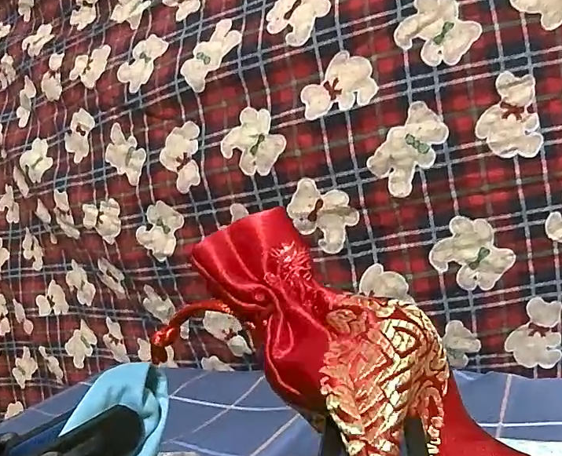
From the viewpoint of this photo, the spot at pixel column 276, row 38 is 46.0 cm away.
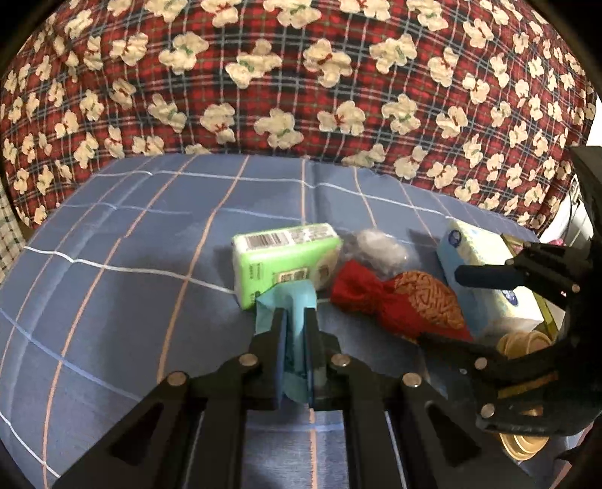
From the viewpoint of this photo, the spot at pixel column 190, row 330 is 13.3 cm away.
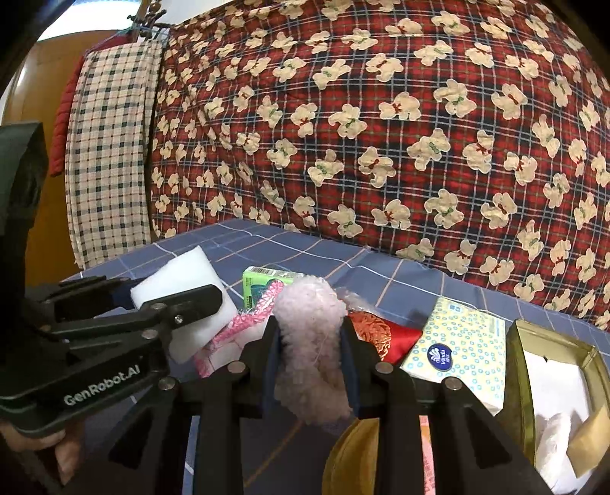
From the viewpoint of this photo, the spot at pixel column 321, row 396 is 9.9 cm away.
